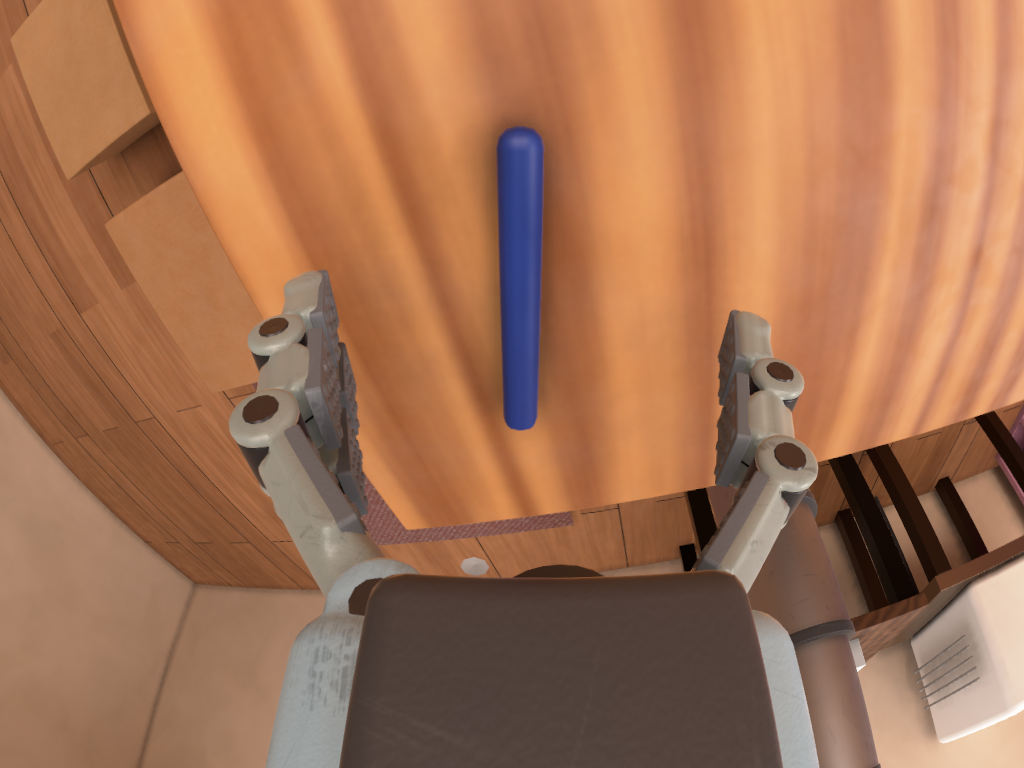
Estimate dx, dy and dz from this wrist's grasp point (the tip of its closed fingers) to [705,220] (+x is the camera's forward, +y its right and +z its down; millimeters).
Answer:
(5, 59, -39)

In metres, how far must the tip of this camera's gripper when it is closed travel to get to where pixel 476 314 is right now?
0.04

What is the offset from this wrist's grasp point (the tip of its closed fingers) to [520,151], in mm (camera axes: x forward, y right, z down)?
(-19, -4, -49)

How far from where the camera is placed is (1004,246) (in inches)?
5.42

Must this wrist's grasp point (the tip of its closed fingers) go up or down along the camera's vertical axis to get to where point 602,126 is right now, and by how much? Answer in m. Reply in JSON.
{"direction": "up", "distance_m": 0.062}

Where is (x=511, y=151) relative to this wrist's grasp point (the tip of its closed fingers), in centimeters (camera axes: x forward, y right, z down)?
(-1.9, -0.7, -4.9)

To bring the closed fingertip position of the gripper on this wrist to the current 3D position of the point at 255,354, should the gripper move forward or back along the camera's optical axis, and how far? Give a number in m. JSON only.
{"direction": "back", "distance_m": 0.040}

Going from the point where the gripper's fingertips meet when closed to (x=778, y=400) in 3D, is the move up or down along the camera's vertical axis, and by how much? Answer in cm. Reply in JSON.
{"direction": "down", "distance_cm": 2.0}

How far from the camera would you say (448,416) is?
0.698 ft

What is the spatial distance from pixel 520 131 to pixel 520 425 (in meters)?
0.11

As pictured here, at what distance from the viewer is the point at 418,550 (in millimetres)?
1783

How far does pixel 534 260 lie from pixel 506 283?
0.01 metres

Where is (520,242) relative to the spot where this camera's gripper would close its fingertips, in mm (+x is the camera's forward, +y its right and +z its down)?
(-1, -4, -27)

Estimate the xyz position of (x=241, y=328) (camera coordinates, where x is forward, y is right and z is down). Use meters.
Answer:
(0.854, -0.531, -0.109)

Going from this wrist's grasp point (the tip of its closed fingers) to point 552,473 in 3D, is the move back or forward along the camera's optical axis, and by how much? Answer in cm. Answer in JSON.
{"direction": "forward", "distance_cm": 9.2}

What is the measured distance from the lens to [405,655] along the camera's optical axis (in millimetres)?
31

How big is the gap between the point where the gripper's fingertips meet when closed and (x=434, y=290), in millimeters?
47

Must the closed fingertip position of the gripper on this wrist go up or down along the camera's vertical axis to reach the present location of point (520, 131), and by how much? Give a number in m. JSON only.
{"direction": "up", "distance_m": 0.055}

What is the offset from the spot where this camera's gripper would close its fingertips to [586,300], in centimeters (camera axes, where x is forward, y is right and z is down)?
(2.8, 2.0, -1.4)
